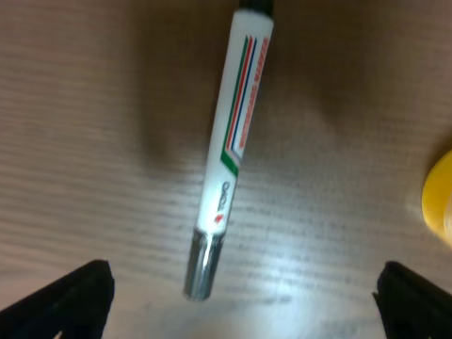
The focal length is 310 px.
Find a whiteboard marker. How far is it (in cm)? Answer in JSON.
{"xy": [252, 20], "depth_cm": 11.3}
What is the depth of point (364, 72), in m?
0.132
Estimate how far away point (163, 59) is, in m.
0.132
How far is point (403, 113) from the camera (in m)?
0.136
